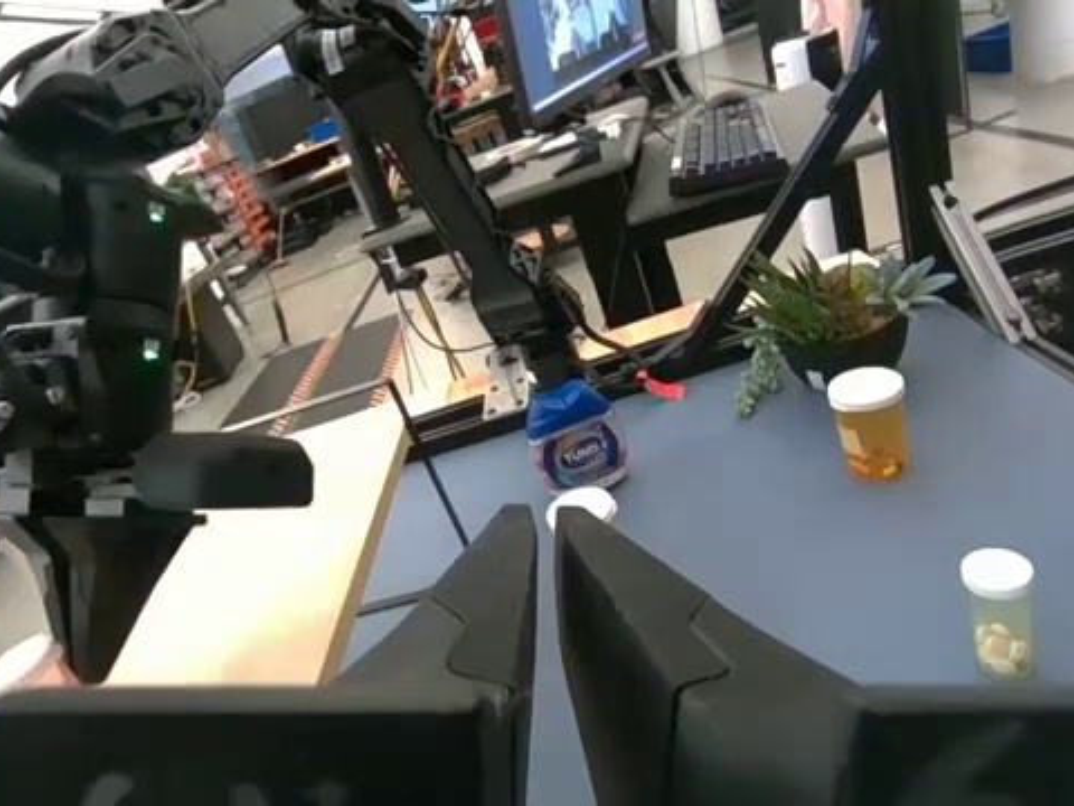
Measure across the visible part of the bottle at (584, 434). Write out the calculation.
Real size ≈ 6.9 cm
Opposite edges: (531, 453), (614, 425)
Apparent size = √((614 - 531)² + (453 - 425)²) = 88 px
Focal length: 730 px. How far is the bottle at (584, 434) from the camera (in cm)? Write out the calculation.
Depth = focal length × real size / apparent size = 730 × 6.9 / 88 = 57.2 cm
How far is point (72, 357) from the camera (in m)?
0.27
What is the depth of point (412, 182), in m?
0.58
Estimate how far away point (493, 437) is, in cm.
74.5
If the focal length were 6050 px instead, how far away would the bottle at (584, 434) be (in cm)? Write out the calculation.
Depth = focal length × real size / apparent size = 6050 × 6.9 / 88 = 474.4 cm
